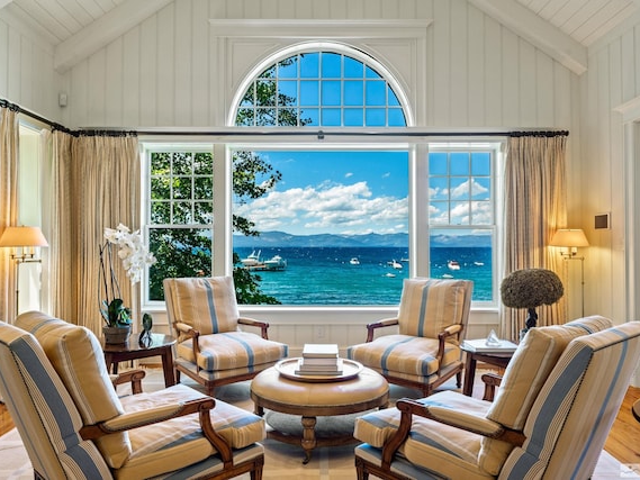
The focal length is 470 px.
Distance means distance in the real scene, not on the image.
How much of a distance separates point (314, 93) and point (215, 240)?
1.90 meters

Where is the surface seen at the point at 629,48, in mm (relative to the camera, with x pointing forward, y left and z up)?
(4217, -2746, 1698)

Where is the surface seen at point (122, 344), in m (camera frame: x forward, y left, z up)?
(3.42, 1.43, -0.76)

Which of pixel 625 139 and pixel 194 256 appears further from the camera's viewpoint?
pixel 194 256

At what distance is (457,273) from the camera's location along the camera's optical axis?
6.23 metres

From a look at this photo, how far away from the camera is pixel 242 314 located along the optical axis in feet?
16.5

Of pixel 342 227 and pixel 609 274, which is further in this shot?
pixel 342 227

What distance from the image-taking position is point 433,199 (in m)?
5.26

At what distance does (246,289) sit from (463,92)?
4.08m

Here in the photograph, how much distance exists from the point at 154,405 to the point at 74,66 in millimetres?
4148

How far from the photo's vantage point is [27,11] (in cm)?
422

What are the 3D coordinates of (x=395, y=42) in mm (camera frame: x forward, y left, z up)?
(5038, -800, 2104)

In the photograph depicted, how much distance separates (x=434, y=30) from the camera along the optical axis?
5.00 meters

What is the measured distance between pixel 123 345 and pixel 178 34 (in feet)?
10.8

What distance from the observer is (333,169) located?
9071 mm

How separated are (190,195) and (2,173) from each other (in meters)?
1.83

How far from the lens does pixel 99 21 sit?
4.78 meters

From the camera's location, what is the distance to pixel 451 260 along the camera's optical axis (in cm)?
621

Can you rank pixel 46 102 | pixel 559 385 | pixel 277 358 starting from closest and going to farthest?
pixel 559 385 → pixel 277 358 → pixel 46 102

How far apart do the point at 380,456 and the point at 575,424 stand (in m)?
0.85

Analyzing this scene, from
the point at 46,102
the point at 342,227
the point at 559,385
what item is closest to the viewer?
the point at 559,385

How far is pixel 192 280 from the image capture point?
14.1 feet

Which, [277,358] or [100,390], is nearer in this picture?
[100,390]
